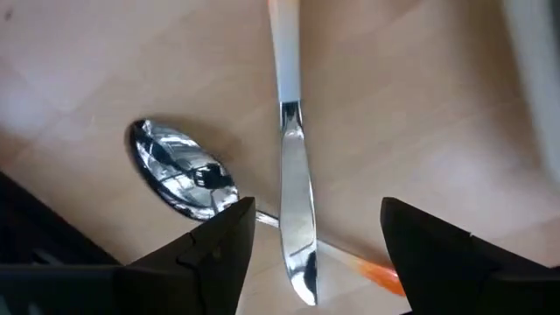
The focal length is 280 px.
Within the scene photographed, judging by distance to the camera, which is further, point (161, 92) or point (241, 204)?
point (161, 92)

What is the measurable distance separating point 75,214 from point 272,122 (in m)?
0.121

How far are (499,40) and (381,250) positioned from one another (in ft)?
0.416

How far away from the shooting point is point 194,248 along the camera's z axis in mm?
66

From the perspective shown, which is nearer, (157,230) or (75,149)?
(75,149)

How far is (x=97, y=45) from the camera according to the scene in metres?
0.114

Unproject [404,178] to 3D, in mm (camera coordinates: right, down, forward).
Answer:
(66, 10, 153)

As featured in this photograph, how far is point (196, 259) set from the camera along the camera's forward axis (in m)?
0.061

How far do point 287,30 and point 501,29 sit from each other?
0.292 ft

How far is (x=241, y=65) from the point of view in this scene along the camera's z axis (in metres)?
0.120

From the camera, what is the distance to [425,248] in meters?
0.073

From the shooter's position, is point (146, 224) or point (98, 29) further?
point (146, 224)

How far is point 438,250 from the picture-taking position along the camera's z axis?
68mm

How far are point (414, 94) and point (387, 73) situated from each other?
0.058 feet

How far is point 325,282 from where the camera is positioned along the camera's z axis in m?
0.191

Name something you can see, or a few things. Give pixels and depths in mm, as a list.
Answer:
- orange handle [377, 273]: 177 mm
- spoon [178, 175]: 137 mm
- white-handled knife [293, 201]: 150 mm

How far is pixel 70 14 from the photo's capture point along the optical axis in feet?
0.356

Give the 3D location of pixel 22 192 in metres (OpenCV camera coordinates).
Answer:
(-0.134, 0.016, 0.145)
